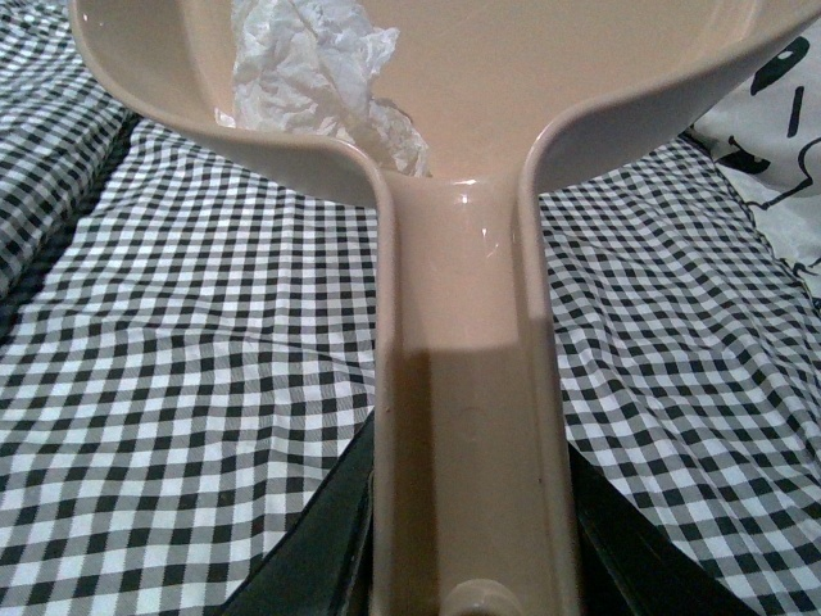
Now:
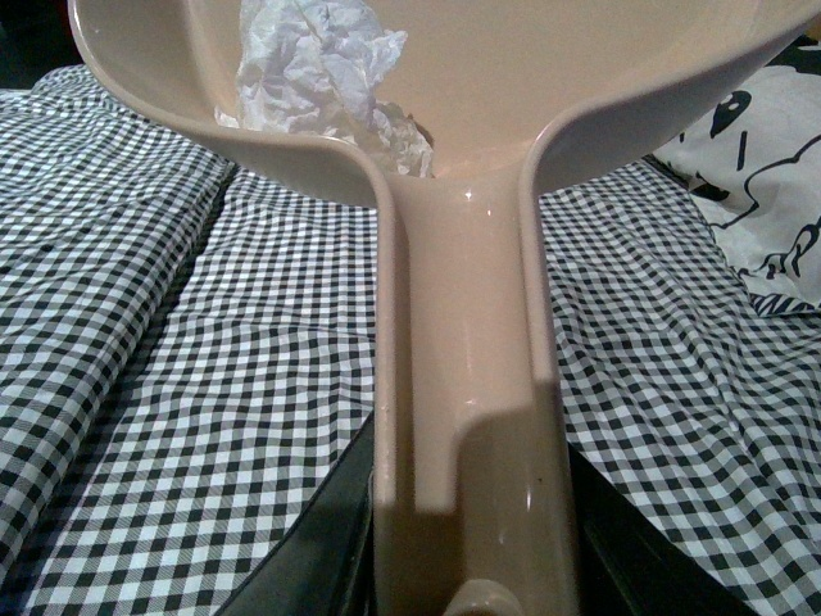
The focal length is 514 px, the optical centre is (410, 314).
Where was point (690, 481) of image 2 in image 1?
[796, 598]
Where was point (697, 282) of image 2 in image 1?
[743, 279]
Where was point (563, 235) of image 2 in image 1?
[572, 209]
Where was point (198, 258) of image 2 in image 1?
[81, 222]
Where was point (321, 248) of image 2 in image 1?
[257, 214]
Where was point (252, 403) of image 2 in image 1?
[135, 464]
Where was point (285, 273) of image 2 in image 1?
[205, 249]
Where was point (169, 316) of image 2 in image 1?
[24, 311]
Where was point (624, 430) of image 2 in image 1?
[689, 508]
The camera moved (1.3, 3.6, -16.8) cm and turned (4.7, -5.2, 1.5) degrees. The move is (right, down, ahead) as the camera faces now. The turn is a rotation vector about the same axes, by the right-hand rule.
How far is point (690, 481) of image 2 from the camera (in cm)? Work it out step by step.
In image 1: (796, 598)
Lens distortion: small
Without the rotation = (796, 598) rotated by (-4.7, 5.2, -1.5) degrees = (908, 670)
Disparity in x = 908 - 690 = 218 px
Pixels from centre = 908 - 410 = 498 px
Depth = (focal length * move right - pixels from centre * move ahead) / disparity = (514 * 1.3 - 498 * (-16.8)) / 218 = (668.2 - (-8366.4)) / 218 = 9034.6 / 218 = 41.4 cm
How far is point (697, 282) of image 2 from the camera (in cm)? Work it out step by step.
In image 1: (743, 279)
Lens distortion: small
Without the rotation = (743, 279) rotated by (-4.7, 5.2, -1.5) degrees = (812, 310)
Disparity in x = 812 - 697 = 115 px
Pixels from centre = 812 - 410 = 402 px
Depth = (focal length * move right - pixels from centre * move ahead) / disparity = (514 * 1.3 - 402 * (-16.8)) / 115 = (668.2 - (-6753.6)) / 115 = 7421.8 / 115 = 64.5 cm
